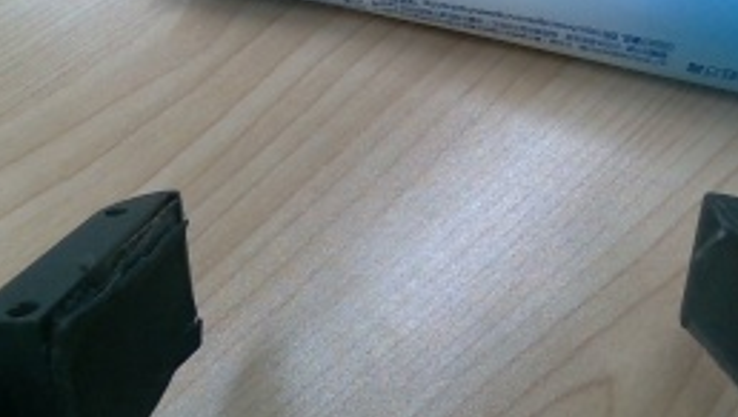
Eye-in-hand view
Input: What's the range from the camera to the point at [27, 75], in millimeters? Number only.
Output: 160
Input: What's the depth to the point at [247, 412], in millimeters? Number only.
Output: 115
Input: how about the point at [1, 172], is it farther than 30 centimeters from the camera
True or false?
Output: False.
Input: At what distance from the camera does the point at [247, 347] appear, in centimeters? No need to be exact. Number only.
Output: 12
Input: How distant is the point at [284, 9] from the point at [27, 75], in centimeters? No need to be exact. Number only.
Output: 7
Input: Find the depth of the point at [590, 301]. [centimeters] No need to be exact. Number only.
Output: 12
